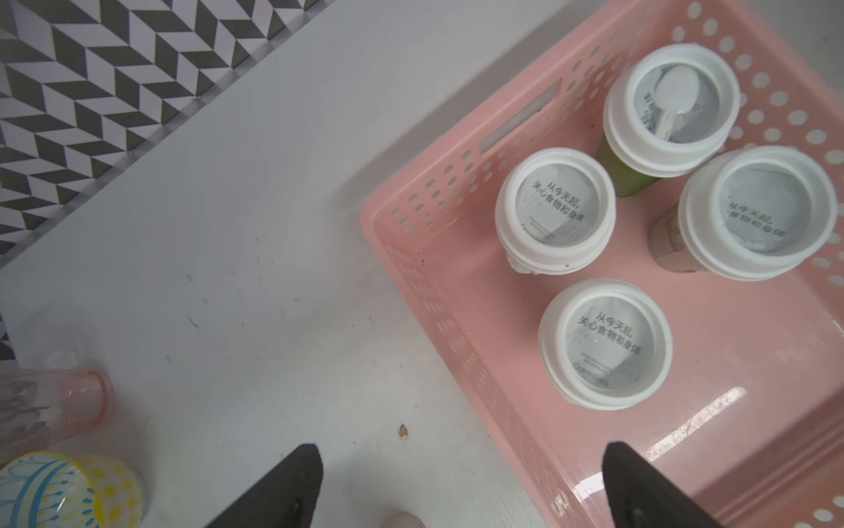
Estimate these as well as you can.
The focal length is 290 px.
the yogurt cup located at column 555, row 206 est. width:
0.07 meters
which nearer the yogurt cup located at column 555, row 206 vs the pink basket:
the yogurt cup
